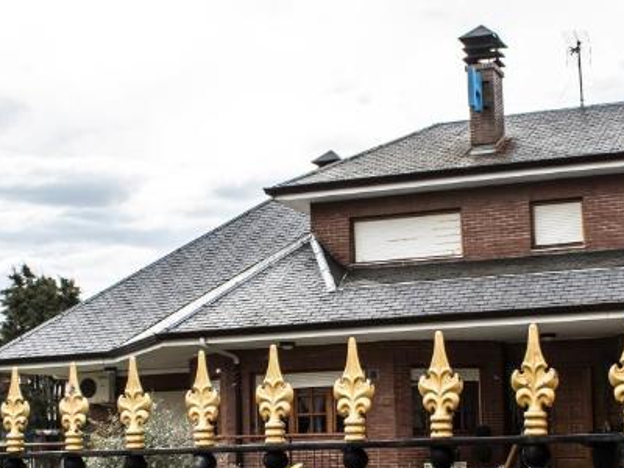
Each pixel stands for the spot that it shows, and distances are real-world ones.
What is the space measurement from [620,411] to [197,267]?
11.7 meters

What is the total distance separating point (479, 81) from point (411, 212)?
321 cm

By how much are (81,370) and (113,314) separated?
153 centimetres

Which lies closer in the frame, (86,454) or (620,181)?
(86,454)

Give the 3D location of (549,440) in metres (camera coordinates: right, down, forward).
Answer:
(0.54, 0.47, 2.73)

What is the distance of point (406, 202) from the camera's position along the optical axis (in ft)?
80.4

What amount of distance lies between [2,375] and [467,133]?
45.5 feet

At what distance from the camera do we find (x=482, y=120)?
25.5 metres

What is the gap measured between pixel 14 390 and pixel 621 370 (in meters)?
1.86

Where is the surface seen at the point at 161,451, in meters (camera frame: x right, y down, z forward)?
(-0.43, 0.63, 3.48)

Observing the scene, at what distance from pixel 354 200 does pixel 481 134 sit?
3.00 m

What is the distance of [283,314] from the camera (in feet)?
74.2

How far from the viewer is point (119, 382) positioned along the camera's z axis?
2711 centimetres

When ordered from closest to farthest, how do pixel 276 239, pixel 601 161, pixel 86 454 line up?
pixel 86 454 → pixel 601 161 → pixel 276 239

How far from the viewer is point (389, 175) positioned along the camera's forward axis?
24087 mm

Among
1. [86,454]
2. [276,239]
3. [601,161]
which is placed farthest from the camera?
[276,239]

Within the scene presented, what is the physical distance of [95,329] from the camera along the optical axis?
91.6 ft

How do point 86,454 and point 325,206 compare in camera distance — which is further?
point 325,206

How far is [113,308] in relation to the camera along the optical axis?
28907 mm

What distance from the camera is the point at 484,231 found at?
23710 millimetres

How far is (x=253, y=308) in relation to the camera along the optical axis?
23208mm

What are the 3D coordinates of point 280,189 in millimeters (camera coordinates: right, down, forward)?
(-646, -885, 24955)
